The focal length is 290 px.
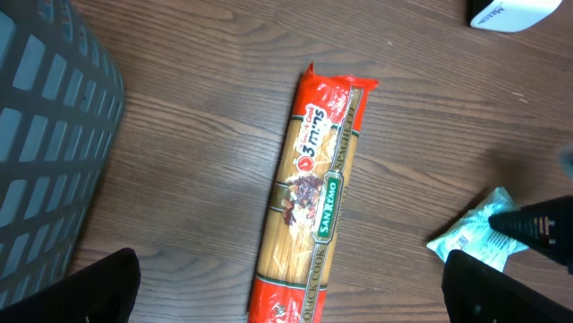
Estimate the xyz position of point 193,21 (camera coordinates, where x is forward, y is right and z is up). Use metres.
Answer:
(0.331, -0.108, 0.161)

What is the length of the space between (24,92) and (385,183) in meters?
0.348

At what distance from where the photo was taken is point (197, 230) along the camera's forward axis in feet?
1.087

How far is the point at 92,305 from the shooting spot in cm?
7.5

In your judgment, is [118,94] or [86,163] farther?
[118,94]

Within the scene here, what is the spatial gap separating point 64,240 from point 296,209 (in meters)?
0.216

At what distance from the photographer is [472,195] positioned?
0.395 metres

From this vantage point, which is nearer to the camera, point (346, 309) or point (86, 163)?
point (86, 163)

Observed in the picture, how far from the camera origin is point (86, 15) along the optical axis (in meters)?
0.311

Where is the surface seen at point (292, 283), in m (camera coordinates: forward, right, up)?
(0.316, 0.005, -0.131)

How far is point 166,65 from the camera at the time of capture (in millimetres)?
325

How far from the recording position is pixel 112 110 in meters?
0.275

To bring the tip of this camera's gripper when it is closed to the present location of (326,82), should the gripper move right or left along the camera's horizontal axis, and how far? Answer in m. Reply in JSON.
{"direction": "right", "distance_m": 0.043}

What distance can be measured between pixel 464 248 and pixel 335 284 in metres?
0.175

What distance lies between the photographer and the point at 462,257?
0.085 m

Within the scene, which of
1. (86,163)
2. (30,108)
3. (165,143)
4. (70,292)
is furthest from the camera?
(165,143)

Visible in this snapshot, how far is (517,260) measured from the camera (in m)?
0.407

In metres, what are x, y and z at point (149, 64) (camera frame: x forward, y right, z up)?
(0.322, -0.154, 0.109)

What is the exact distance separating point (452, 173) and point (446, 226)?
0.071 m

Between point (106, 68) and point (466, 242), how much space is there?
0.442 meters

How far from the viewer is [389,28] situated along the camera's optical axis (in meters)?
0.374

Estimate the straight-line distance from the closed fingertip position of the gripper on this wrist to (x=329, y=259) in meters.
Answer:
0.255

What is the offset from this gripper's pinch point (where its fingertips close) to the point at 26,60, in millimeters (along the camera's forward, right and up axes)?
(42, -123, 82)

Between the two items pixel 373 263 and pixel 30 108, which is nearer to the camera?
pixel 30 108

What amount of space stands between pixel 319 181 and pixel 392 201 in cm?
11.7

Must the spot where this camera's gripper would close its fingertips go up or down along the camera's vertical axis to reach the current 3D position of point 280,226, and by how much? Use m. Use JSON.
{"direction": "down", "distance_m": 0.036}

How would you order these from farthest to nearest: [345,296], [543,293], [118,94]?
[543,293] → [345,296] → [118,94]
